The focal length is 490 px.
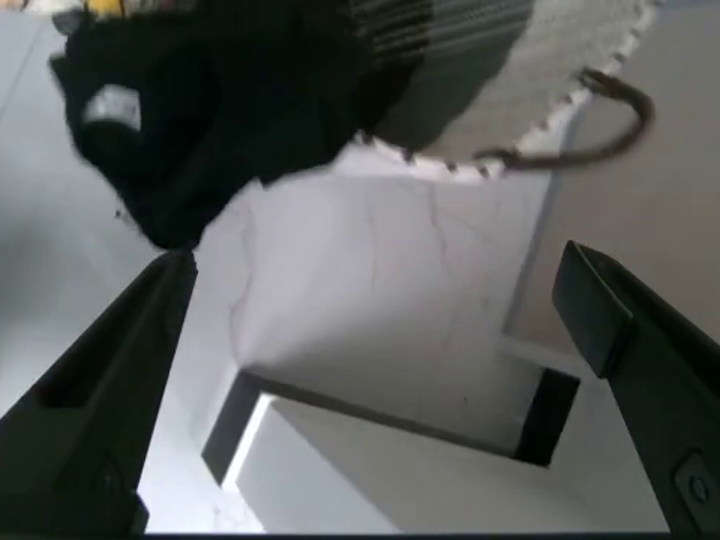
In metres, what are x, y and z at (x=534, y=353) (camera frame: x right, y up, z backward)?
(0.359, -0.172, -1.015)

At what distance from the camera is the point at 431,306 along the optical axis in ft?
3.175

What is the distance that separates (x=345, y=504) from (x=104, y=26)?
47.0 centimetres

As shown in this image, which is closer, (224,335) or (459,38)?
(459,38)

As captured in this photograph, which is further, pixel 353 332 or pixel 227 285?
pixel 353 332

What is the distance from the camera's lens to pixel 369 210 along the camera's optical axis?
0.847 m

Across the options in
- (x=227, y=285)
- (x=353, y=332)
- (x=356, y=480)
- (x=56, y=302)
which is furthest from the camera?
(x=353, y=332)

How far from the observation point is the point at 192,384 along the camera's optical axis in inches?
28.58

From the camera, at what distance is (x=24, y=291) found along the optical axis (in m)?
0.584

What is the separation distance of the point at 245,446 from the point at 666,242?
81.5 centimetres

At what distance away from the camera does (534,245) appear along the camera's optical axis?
1092 mm

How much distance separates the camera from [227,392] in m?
0.758

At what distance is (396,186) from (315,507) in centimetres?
54.3

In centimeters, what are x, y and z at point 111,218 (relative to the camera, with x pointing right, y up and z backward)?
(-32.7, 6.8, -62.4)

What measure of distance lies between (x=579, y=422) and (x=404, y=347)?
46.7 centimetres

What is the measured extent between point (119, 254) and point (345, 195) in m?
0.361

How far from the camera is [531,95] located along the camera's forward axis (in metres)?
0.440

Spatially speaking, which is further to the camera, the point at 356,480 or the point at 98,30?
the point at 356,480

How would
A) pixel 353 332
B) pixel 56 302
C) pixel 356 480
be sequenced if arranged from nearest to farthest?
pixel 356 480 < pixel 56 302 < pixel 353 332

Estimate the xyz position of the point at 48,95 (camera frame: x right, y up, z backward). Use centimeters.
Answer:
(-37.6, 21.1, -56.6)

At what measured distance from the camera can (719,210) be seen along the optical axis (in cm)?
86.2

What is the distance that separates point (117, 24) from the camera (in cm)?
20.9

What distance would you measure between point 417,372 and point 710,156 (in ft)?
2.193
